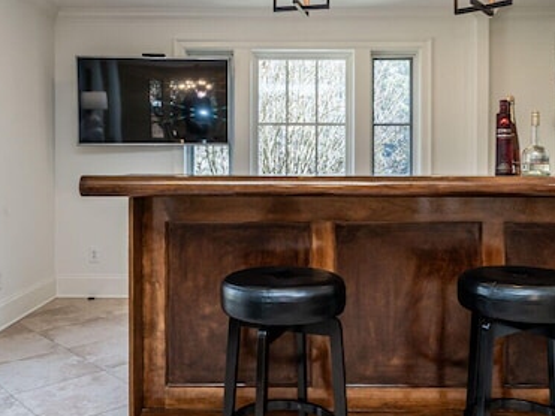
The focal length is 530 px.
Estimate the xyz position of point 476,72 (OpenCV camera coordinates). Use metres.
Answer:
(1.61, -1.11, 4.34)

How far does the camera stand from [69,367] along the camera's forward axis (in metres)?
2.97

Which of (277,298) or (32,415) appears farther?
(32,415)

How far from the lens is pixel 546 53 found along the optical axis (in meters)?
4.38

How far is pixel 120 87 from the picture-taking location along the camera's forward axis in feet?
13.5

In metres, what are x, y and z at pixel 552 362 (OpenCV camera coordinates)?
(0.93, 0.52, 1.90)

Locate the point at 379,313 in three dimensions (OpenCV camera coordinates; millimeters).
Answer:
(383, 396, 2090)

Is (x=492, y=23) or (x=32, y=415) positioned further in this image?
(x=492, y=23)

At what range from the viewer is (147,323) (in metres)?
2.03

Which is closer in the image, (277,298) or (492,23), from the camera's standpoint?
(277,298)

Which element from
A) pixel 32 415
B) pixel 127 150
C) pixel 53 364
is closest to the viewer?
pixel 32 415

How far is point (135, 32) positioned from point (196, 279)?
297 cm

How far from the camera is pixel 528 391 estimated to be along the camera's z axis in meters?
2.14

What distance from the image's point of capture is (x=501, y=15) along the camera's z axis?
14.2 ft

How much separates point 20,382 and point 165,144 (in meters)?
2.05

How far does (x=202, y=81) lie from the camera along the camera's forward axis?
413 cm

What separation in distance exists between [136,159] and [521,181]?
329cm

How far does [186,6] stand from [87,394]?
2.96 metres

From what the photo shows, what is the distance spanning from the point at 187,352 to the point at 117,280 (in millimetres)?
2592

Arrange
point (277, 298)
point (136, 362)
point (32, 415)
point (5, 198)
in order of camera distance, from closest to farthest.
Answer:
point (277, 298) < point (136, 362) < point (32, 415) < point (5, 198)

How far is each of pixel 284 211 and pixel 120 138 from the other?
262cm

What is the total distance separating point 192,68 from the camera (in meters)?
4.11

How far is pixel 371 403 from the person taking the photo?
6.97 feet
